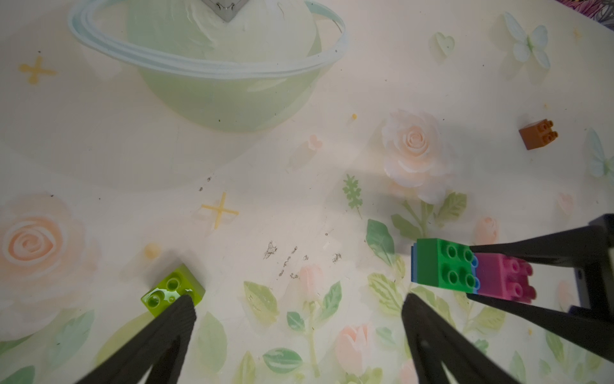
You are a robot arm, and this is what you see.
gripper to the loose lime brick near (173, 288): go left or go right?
Left.
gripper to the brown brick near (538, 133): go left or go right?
Right.
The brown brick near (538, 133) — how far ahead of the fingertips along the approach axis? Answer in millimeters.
Roughly 249 millimetres.
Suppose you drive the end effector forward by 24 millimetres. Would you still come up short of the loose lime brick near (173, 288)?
Yes.
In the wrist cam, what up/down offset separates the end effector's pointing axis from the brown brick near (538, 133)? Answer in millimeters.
10 millimetres up.
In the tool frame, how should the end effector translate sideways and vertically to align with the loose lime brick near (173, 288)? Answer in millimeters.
99 millimetres left, 55 millimetres down.
